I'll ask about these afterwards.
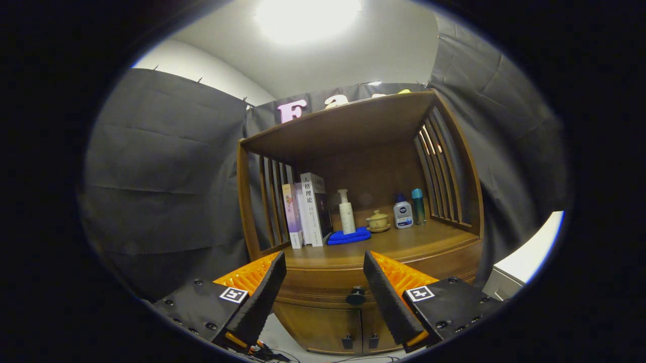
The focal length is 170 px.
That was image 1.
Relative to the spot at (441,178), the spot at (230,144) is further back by 644 millimetres.
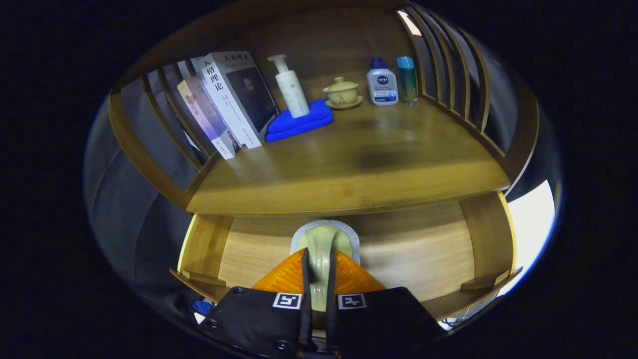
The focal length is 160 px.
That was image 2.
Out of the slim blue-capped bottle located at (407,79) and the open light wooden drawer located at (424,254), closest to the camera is the open light wooden drawer.
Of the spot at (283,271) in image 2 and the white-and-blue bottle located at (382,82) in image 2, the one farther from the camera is the white-and-blue bottle located at (382,82) in image 2.
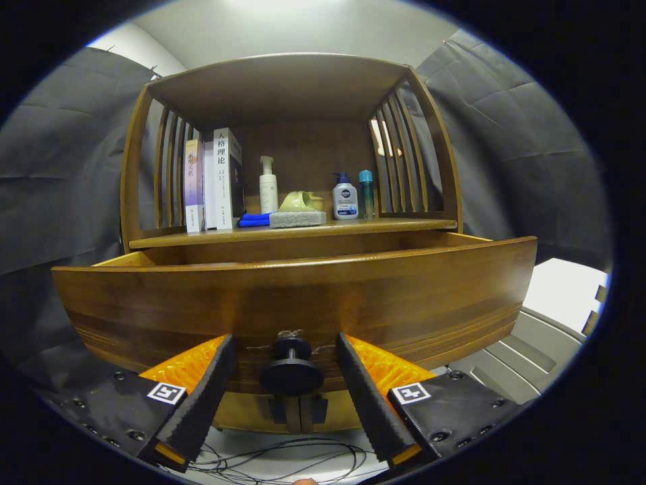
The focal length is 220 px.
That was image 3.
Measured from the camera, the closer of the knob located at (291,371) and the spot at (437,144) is the knob located at (291,371).
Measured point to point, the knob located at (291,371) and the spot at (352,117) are 720 millimetres apart.
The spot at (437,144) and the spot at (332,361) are 400 millimetres apart.
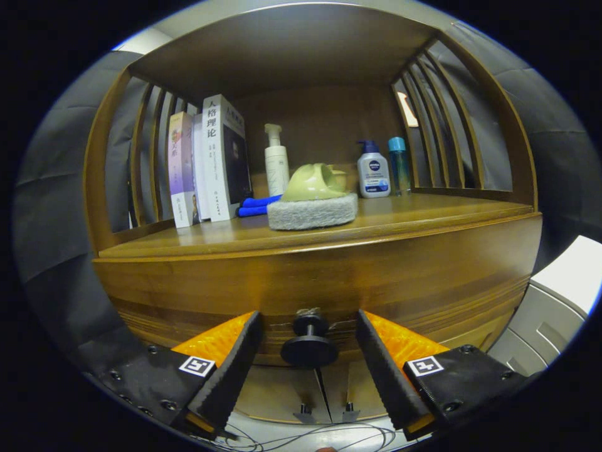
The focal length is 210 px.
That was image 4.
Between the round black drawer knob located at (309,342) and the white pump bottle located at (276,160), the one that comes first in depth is the round black drawer knob.
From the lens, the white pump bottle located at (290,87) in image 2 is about 265 millimetres away.
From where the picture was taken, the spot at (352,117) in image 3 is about 577 millimetres away.
